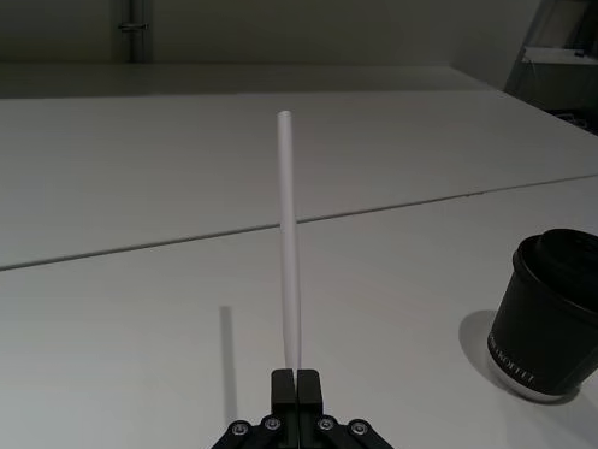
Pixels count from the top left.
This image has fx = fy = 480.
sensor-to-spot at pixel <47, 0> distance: 62 cm.
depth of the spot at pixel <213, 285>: 36 cm.
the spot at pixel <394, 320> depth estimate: 37 cm.
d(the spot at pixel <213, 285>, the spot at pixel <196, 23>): 53 cm.
